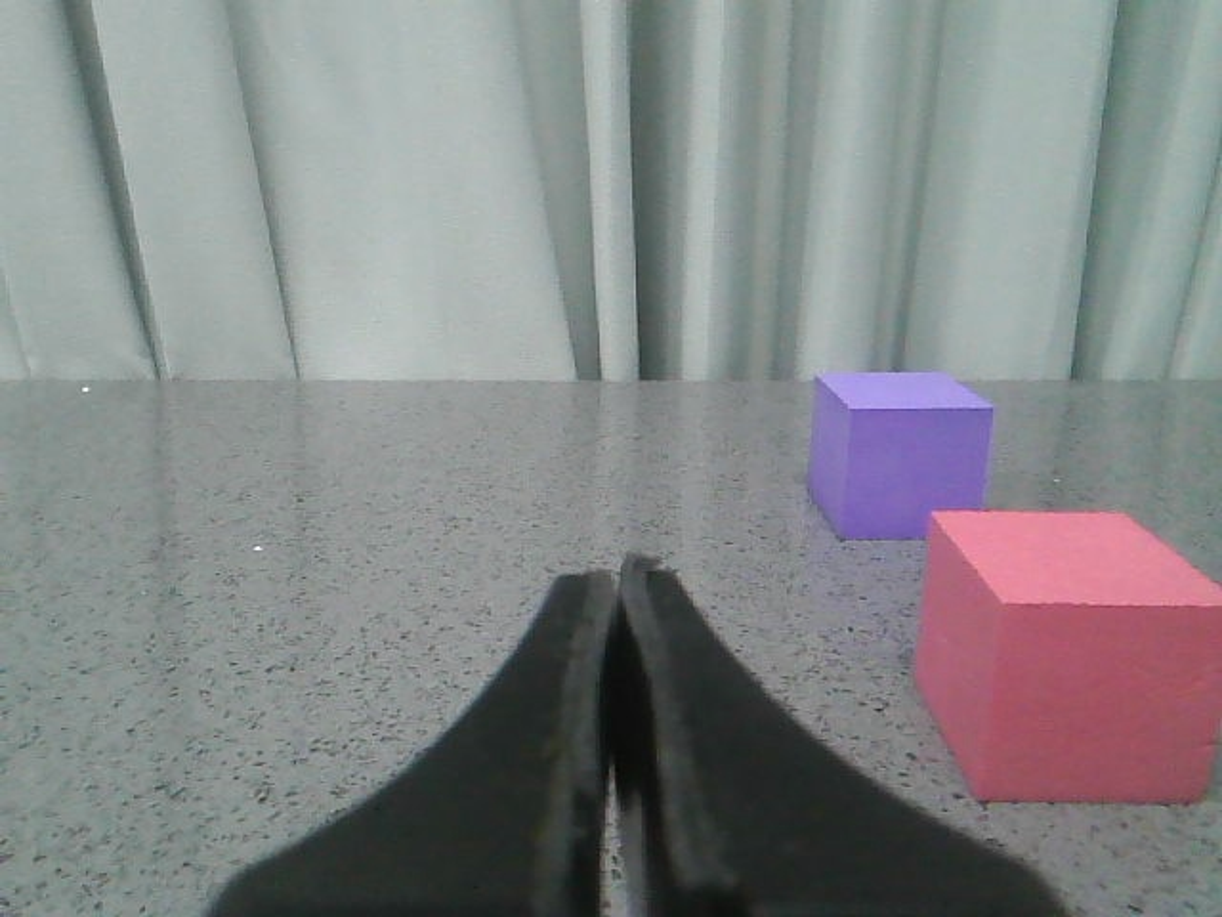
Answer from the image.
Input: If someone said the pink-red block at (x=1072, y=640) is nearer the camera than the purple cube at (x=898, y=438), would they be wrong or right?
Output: Right
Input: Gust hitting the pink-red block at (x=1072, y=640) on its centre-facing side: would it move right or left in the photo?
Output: Right
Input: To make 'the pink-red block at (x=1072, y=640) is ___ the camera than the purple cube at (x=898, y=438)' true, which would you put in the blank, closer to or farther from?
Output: Closer to
